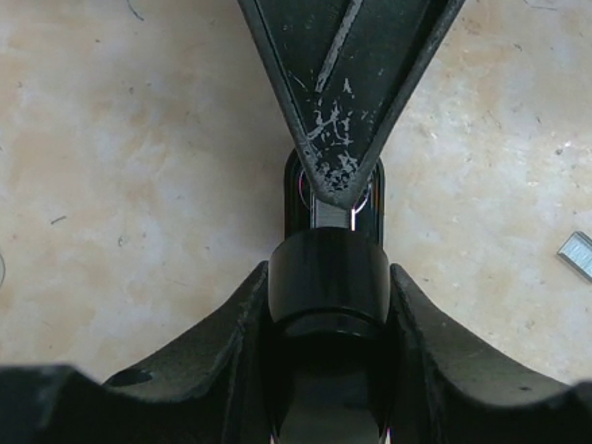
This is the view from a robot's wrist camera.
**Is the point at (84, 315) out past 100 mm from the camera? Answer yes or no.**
yes

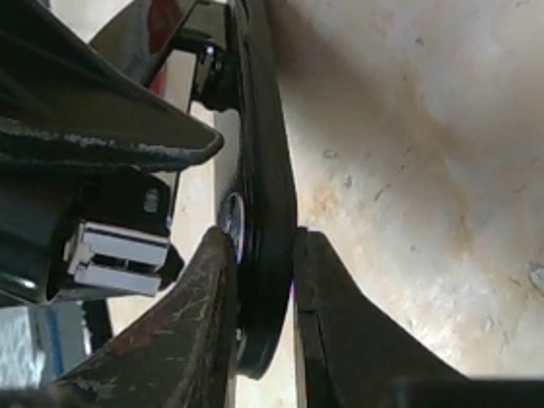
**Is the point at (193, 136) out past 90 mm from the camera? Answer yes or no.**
yes

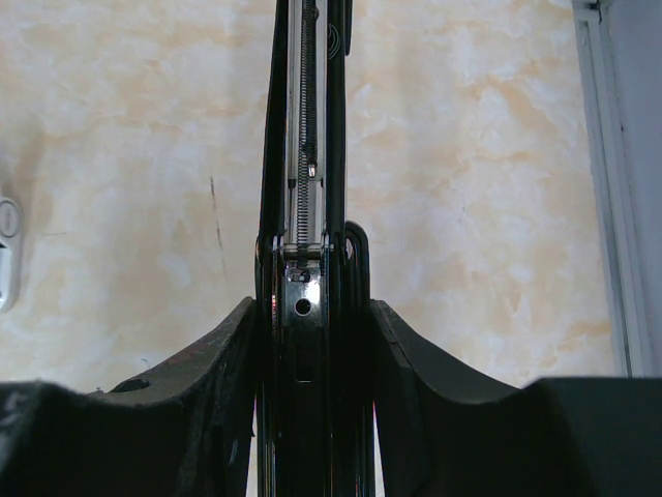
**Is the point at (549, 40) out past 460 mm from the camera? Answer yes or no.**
no

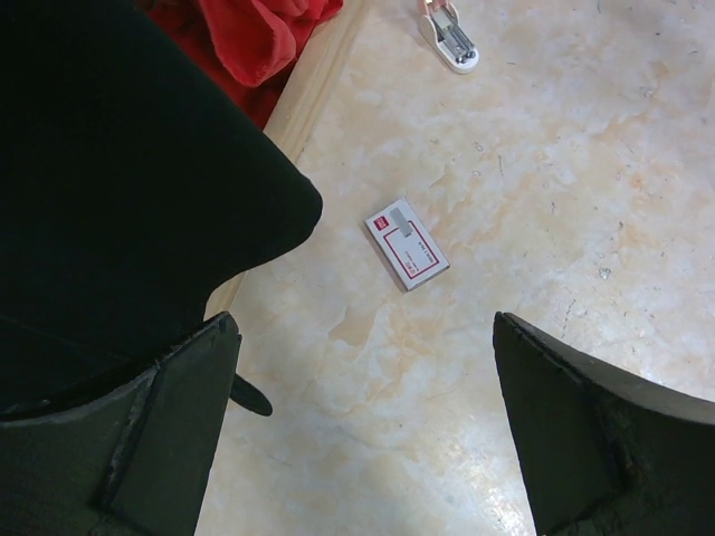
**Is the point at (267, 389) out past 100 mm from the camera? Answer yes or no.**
yes

